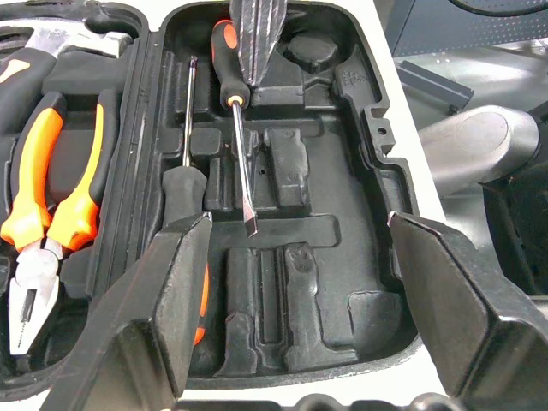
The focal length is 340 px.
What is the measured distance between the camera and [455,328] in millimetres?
71

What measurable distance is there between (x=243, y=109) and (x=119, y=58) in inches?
3.58

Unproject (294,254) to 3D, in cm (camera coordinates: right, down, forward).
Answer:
(1.1, 2.4, 16.9)

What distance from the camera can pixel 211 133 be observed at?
0.197m

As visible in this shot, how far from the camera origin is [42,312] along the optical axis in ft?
0.492

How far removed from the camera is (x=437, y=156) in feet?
1.359

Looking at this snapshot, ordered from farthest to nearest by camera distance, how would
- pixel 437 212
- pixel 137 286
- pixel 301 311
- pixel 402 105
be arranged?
pixel 402 105 → pixel 437 212 → pixel 301 311 → pixel 137 286

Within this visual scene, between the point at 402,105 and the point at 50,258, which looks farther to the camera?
the point at 402,105

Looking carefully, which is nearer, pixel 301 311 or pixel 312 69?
pixel 301 311

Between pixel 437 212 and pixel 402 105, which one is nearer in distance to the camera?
pixel 437 212

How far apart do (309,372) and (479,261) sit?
9.1 centimetres

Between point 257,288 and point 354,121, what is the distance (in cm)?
11.7

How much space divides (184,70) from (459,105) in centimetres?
99.9

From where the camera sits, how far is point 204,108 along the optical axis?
216mm

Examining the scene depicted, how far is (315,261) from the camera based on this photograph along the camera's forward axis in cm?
16.8

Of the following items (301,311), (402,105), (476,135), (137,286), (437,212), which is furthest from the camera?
(476,135)

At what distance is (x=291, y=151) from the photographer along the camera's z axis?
192 millimetres

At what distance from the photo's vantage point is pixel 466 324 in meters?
0.067

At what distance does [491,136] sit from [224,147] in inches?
12.51

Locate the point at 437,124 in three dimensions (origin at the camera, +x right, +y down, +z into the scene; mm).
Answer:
(207, -103, 425)

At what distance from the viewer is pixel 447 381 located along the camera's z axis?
0.076 meters

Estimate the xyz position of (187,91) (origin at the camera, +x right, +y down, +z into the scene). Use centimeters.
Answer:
(-5.6, -7.5, 21.9)

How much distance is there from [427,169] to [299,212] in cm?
9.3
